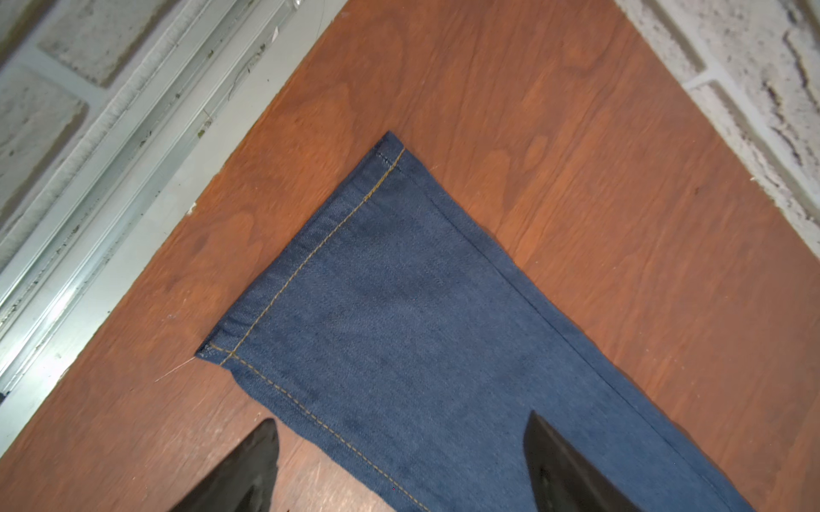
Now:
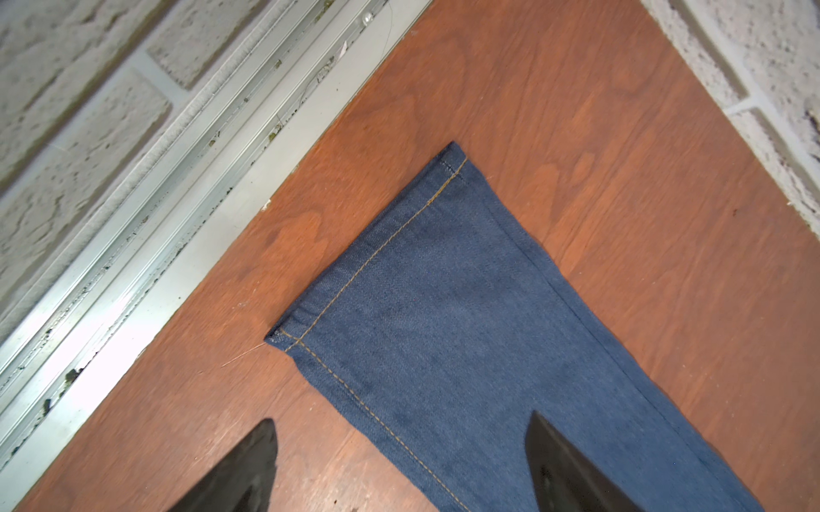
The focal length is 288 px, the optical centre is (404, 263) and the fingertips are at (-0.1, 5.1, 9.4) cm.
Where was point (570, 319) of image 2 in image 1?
[526, 310]
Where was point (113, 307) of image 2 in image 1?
[37, 325]
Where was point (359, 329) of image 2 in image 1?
[299, 336]
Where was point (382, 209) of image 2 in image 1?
[318, 207]
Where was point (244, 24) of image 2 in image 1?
[163, 12]
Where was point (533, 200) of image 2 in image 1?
[483, 189]
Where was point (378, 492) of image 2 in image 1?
[333, 498]
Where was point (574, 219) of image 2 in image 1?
[528, 206]
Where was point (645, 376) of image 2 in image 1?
[608, 362]
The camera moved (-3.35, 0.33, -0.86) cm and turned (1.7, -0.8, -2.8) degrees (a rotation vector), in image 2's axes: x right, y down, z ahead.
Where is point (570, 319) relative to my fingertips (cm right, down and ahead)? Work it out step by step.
Same point in image 1: (526, 310)
Lens distortion: small
Corrected for the turn = (526, 310) rotated by (-1.7, 0.8, 2.8) degrees = (529, 325)
Parallax in x = 529 - 570 = -41 px
Pixels from centre = 529 - 404 = 125 px
Depth = (focal length * move right - pixels from centre * move ahead) / parallax = (288 * (-3.35) - 125 * (-0.86)) / (-41) = (-964.8 - (-107.5)) / (-41) = -857.3 / (-41) = 20.9 cm
Right of the camera: about 12.1 cm
Down from the camera: about 3.8 cm
Offset = (right, down, depth) - fingertips = (12.1, 3.8, 20.9) - (-0.1, 5.1, 9.4) = (12.2, -1.3, 11.5) cm
Between the fingers? no
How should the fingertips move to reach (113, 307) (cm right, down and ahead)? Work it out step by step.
Same point in image 1: (37, 325)
Lens distortion: small
Corrected for the turn = (37, 325) rotated by (-1.7, 0.8, 2.8) degrees = (43, 315)
Parallax in x = 43 - 113 = -70 px
Pixels from centre = 43 - 404 = -361 px
Depth = (focal length * move right - pixels from centre * move ahead) / parallax = (288 * (-3.35) - (-361) * (-0.86)) / (-70) = (-964.8 - 310.46) / (-70) = -1275.26 / (-70) = 18.2 cm
Right of the camera: about -18.4 cm
Down from the camera: about 2.6 cm
Offset = (right, down, depth) - fingertips = (-18.4, 2.6, 18.2) - (-0.1, 5.1, 9.4) = (-18.3, -2.5, 8.8) cm
Between the fingers? no
